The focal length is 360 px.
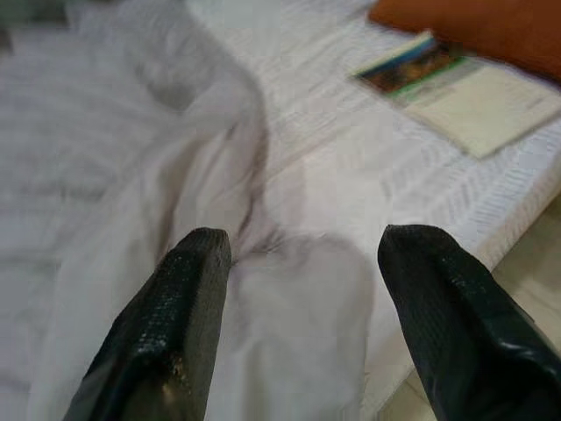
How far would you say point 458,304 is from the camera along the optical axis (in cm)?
6.4

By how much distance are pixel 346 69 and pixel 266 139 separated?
8.74 inches

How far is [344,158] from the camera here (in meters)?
0.482

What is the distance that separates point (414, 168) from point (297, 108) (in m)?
0.211

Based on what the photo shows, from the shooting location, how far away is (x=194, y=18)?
791 mm

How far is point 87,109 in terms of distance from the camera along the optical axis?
22.31 inches

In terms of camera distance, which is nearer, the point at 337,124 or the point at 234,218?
the point at 234,218

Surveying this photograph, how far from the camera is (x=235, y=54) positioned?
695mm

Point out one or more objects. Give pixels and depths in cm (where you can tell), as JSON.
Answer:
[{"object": "rumpled grey blanket", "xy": [158, 176], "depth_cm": 33.4}, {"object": "book", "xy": [456, 92], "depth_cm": 55.1}, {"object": "orange pillow", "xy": [483, 25]}]

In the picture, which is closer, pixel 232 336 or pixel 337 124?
pixel 232 336

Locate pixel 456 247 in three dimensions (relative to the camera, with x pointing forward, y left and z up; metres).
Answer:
(0.080, -0.039, -0.008)

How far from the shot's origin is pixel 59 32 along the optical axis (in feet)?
2.565

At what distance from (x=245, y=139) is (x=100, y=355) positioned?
369 millimetres

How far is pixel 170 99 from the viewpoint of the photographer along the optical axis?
1.789 feet

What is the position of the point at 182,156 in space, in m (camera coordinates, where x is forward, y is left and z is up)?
(0.356, 0.100, 0.054)

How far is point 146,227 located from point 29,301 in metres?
0.150

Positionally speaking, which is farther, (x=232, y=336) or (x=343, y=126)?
(x=343, y=126)

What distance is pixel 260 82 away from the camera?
62.5 cm
